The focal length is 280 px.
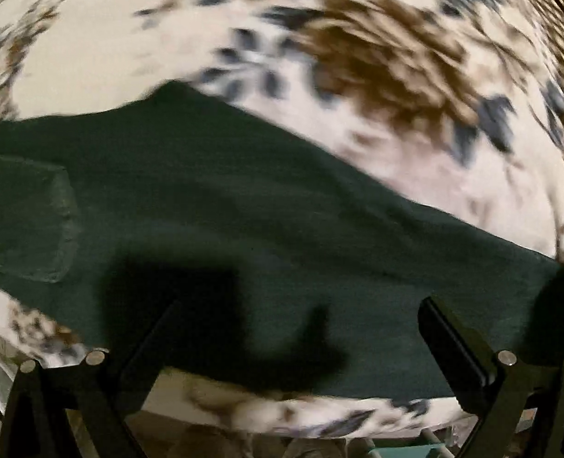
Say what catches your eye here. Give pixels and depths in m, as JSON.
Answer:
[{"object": "floral blanket", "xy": [391, 54], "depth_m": 0.145}]

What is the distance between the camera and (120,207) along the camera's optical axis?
0.147 metres

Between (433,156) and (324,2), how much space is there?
127 mm

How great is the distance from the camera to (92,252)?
149 millimetres

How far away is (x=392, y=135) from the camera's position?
149 mm

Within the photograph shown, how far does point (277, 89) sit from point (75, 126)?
0.465ft

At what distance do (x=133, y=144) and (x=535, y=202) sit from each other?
0.920 feet

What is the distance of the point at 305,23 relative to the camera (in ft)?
0.475

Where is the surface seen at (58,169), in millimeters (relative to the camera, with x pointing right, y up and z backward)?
(-155, 38, -145)

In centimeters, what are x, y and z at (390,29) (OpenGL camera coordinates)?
(7.0, 13.1, -14.1)

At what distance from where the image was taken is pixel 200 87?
0.151 metres

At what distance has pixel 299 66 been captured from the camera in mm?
147

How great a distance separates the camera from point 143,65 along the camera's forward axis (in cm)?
14.8

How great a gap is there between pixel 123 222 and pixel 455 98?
22.3cm

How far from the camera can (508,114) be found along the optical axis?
0.471 ft
